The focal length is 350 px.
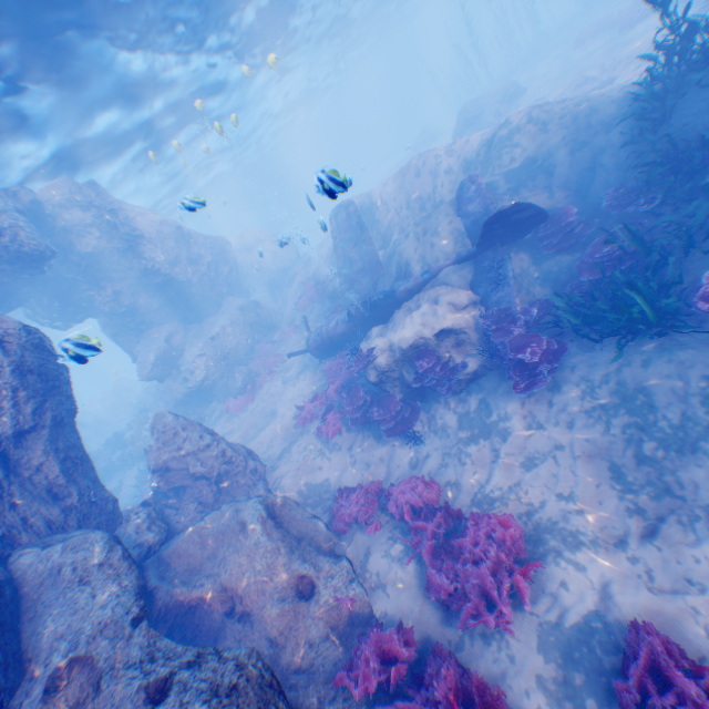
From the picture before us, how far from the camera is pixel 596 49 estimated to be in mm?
22188

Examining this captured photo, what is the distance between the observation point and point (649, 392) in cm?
686

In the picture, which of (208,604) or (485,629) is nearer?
(485,629)

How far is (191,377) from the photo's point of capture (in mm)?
18891

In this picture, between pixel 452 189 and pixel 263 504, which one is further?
pixel 452 189

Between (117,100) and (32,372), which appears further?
(117,100)

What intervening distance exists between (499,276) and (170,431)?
36.0 feet

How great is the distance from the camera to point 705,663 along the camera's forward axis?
13.9 ft

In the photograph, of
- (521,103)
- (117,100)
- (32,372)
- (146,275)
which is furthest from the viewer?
(521,103)

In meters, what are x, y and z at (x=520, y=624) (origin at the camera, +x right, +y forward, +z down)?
(2.57, 5.51, 4.19)

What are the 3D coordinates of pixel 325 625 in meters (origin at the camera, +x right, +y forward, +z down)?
(-0.55, 6.61, 5.05)

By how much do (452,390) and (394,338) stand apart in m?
2.31

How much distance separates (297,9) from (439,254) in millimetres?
20061

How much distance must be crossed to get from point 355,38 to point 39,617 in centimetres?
4924

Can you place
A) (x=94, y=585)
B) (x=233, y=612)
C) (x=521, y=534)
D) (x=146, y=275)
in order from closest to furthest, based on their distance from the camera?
(x=94, y=585) → (x=521, y=534) → (x=233, y=612) → (x=146, y=275)

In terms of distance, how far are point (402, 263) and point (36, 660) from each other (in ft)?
40.9

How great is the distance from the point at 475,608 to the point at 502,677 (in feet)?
3.02

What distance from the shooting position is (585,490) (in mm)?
6836

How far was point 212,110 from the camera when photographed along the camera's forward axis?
2356 centimetres

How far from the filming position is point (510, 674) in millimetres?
5031

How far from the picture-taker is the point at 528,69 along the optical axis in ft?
107

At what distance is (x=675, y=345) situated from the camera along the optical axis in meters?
6.87

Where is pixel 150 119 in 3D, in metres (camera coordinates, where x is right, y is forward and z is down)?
(-10.45, 18.12, -12.04)
